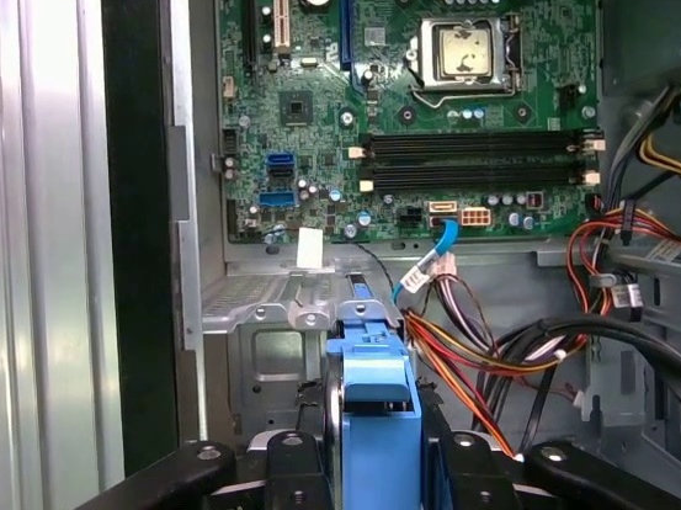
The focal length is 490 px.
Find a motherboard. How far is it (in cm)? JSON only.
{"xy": [410, 59], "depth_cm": 31.7}
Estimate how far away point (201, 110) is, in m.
0.282
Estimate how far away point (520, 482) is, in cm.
10.3
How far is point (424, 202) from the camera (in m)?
0.321
